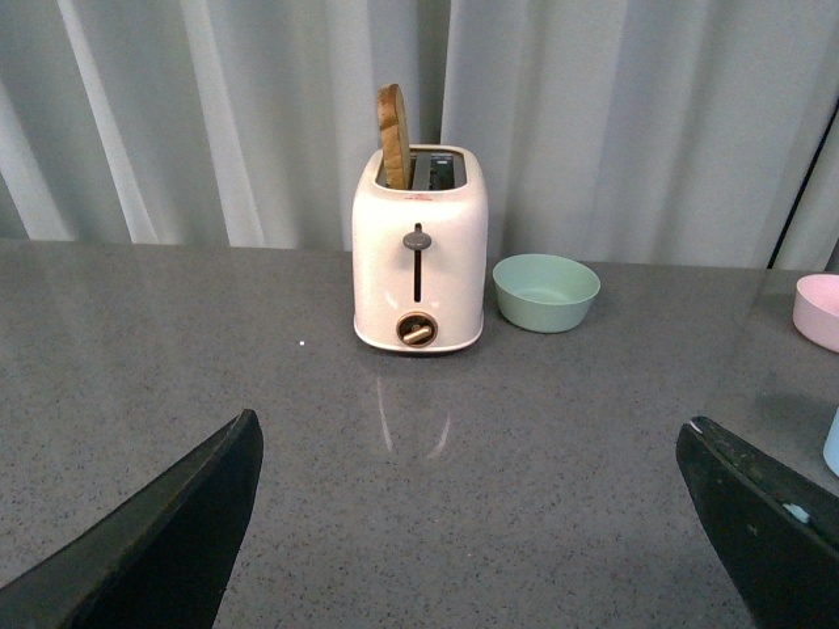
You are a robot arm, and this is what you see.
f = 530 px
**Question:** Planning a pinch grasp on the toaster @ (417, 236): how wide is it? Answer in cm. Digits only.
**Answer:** 12

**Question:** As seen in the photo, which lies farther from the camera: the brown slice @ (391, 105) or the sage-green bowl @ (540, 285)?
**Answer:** sage-green bowl

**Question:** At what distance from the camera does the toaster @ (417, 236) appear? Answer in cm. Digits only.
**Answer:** 44

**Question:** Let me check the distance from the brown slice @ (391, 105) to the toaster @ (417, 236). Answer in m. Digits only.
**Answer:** 0.14

